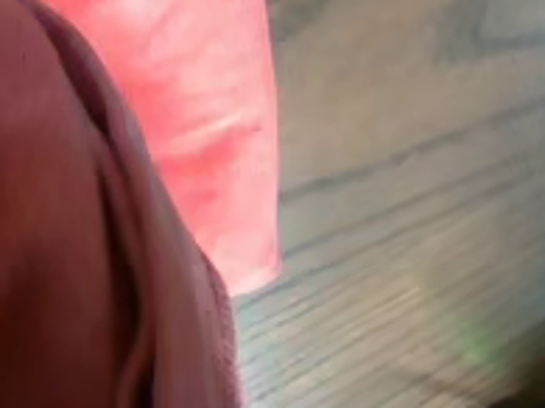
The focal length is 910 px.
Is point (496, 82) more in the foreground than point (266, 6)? Nope
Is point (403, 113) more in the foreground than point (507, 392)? Yep
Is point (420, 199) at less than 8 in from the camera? Nope
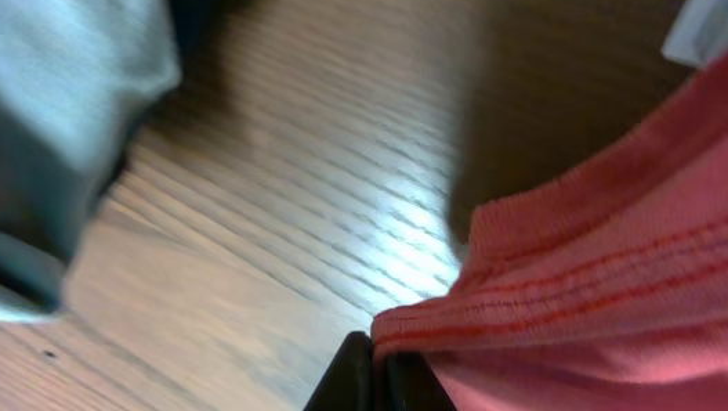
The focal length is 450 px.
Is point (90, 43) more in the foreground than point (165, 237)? Yep
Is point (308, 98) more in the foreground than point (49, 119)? Nope
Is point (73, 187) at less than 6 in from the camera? Yep
